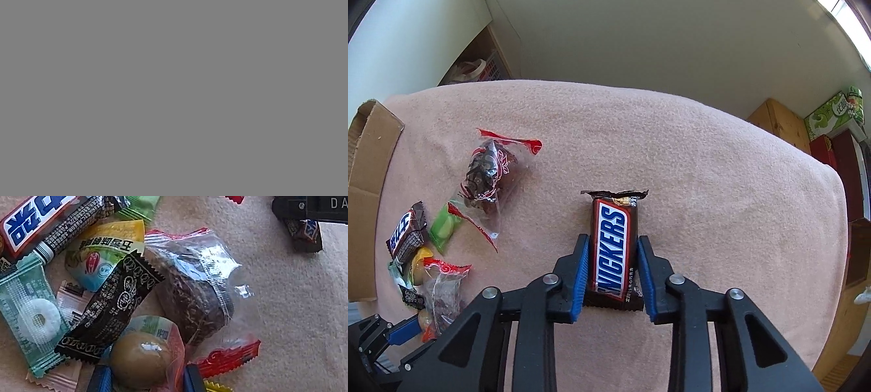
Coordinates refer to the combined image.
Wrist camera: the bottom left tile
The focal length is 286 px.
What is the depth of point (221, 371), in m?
0.132
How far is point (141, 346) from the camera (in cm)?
11.4
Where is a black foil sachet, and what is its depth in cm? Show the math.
Location: (113, 307)
Opposite edges: (73, 359), (148, 261)
Apparent size = sqrt((148 - 73)^2 + (359 - 261)^2) = 123 px
True size: about 5.1 cm
Distance = focal length * true size / apparent size = 286 * 5.1 / 123 = 11.9 cm
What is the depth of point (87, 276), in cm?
13.0
